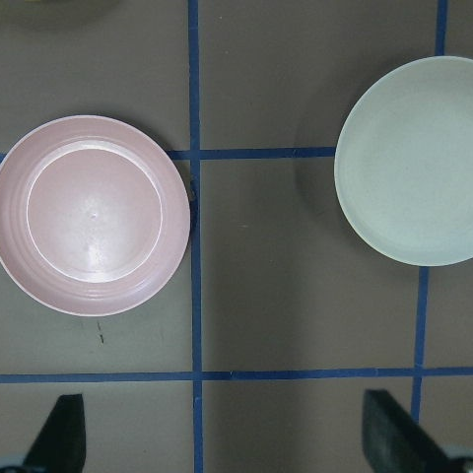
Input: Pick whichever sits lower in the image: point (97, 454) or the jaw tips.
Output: point (97, 454)
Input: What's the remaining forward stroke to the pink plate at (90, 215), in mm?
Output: 323 mm
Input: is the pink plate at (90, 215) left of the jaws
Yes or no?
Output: yes
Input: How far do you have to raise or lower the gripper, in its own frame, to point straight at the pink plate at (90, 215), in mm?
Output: up 45 mm
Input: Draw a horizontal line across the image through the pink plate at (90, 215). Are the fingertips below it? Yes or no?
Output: yes
